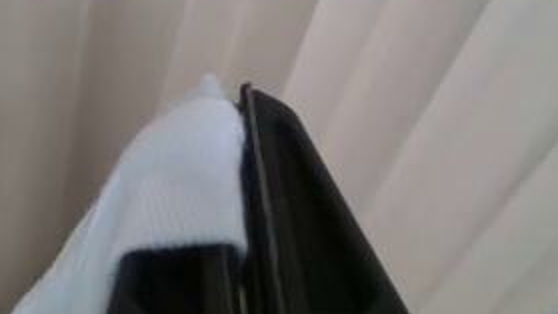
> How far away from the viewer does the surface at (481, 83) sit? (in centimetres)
Approximately 87 centimetres.
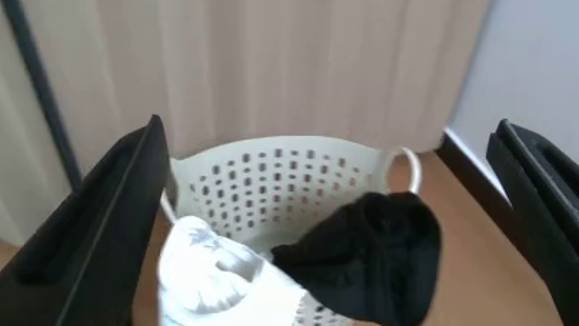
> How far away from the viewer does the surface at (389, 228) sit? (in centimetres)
Approximately 72 centimetres.
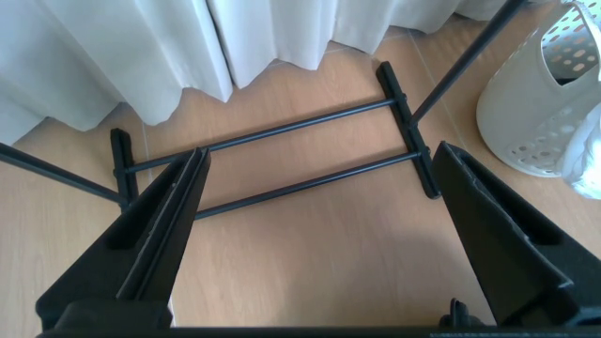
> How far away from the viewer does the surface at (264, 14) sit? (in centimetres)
Approximately 68 centimetres.
